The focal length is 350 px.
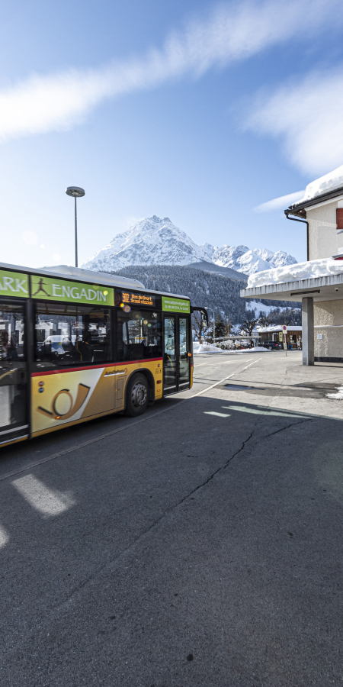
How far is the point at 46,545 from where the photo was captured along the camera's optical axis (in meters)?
3.13

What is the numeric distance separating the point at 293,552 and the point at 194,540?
0.84 m

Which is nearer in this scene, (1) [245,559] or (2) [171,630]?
(2) [171,630]

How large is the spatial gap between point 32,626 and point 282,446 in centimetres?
447

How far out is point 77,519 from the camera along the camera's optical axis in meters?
3.58

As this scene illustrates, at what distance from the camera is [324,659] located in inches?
78.3

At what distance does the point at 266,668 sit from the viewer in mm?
1939

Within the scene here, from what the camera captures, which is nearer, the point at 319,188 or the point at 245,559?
the point at 245,559

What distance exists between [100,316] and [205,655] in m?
5.85

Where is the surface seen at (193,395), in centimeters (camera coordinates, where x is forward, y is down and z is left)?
(1133, 166, -70)

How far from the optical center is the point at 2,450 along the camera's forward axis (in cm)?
601

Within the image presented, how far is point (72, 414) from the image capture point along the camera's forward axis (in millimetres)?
6508

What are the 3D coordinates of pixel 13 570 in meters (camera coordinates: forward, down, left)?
(2.82, 1.82, 1.27)

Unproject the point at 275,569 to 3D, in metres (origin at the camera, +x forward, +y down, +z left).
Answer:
(2.75, 1.77, -0.81)

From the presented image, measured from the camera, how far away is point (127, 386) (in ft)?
26.1

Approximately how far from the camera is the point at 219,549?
9.88 feet

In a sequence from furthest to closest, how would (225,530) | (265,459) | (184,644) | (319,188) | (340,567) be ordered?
(319,188) → (265,459) → (225,530) → (340,567) → (184,644)

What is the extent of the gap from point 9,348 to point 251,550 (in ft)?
14.3

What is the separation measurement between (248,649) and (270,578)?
68 centimetres

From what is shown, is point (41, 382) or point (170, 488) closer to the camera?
point (170, 488)

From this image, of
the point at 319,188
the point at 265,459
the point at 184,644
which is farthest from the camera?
the point at 319,188

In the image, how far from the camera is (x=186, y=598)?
8.09 ft

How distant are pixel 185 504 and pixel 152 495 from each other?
1.47 feet
